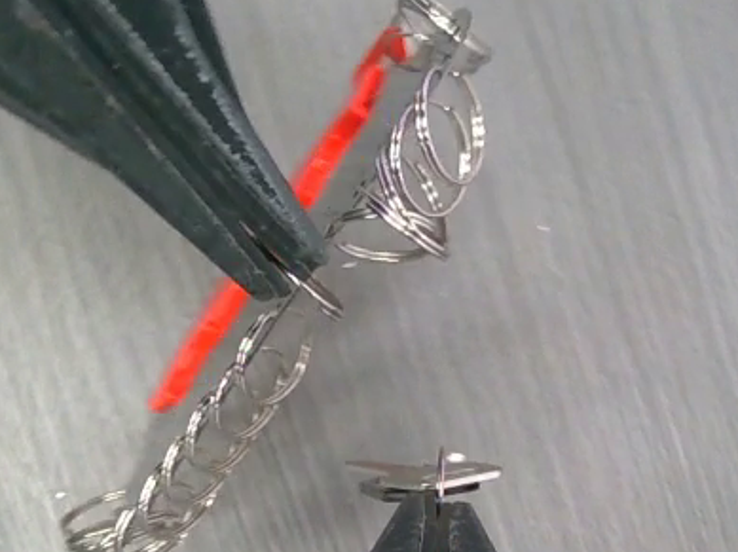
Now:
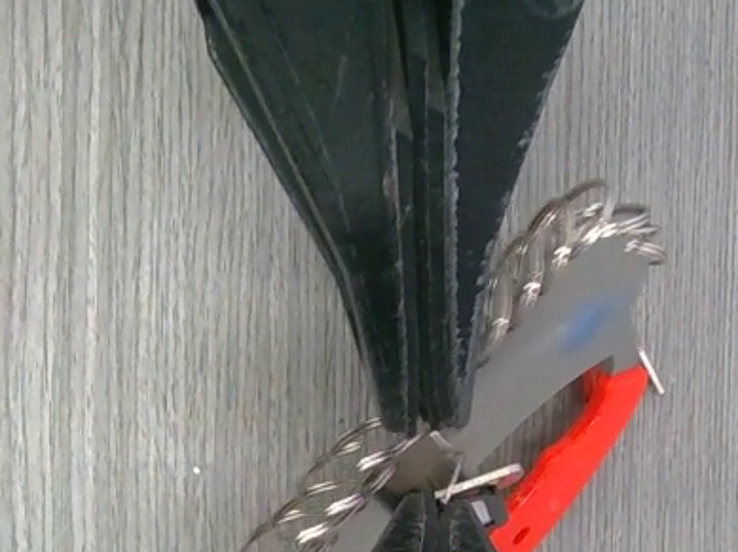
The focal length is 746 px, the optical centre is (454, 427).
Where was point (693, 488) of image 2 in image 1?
[492, 376]
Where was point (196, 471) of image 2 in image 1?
[60, 495]
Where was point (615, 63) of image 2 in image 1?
[302, 49]
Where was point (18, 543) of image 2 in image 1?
out of view
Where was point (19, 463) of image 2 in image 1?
out of view
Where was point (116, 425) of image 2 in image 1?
out of view
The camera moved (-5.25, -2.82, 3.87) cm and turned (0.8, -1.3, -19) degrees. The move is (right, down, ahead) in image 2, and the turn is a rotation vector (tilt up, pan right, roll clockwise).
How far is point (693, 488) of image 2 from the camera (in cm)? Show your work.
Same point in image 1: (492, 376)
Lens distortion: small
Corrected for the turn = (492, 376) rotated by (-0.8, 1.3, 19) degrees = (521, 404)
Disparity in x = 521 - 693 = -172 px
Pixels from centre = 521 - 454 = 67 px
Depth = (focal length · move right - pixels from centre · move ahead) / disparity = (746 · (-5.25) - 67 · 3.87) / (-172) = (-3916.5 - 259.29) / (-172) = -4175.79 / (-172) = 24.3 cm
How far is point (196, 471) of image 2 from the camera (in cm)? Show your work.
Same point in image 1: (60, 495)
Lens distortion: small
Corrected for the turn = (60, 495) rotated by (-0.8, 1.3, 19) degrees = (79, 377)
Disparity in x = 79 - 196 = -117 px
Pixels from centre = 79 - 454 = -375 px
Depth = (focal length · move right - pixels from centre · move ahead) / disparity = (746 · (-5.25) - (-375) · 3.87) / (-117) = (-3916.5 - (-1451.25)) / (-117) = -2465.25 / (-117) = 21.1 cm
